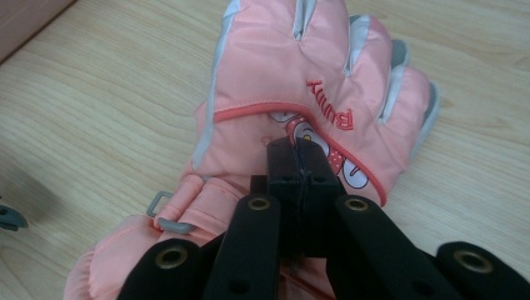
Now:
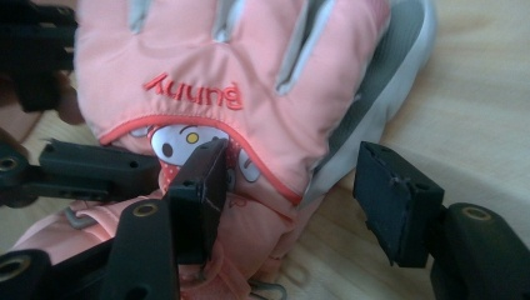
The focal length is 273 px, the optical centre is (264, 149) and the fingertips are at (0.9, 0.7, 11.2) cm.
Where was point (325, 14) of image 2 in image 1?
[400, 78]
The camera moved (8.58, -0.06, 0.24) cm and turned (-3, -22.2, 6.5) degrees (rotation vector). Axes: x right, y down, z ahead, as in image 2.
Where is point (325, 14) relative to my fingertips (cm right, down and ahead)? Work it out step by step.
In image 1: (400, 78)
Lens distortion: small
Corrected for the turn = (400, 78) rotated by (3, 22.2, -6.5) degrees = (564, 6)
Shift in x = 564 - 325 = 239 px
Pixels from centre = 564 - 264 = 300 px
Depth = (focal length * move right - pixels from centre * move ahead) / shift = (273 * 8.58 - 300 * 0.24) / 239 = (2342.34 - 72) / 239 = 2270.34 / 239 = 9.5 cm
Right of the camera = (x - centre x) * depth / focal length = (325 - 264) * 9.5 / 273 = 2.1 cm
Down from the camera = (y - centre y) * depth / focal length = (14 - 149) * 9.5 / 273 = -4.7 cm
From the fingertips = (right, down, depth) - fingertips = (2.1, -4.7, 9.5) - (0.9, 0.7, 11.2) = (1.2, -5.4, -1.7) cm
Between the fingers? no
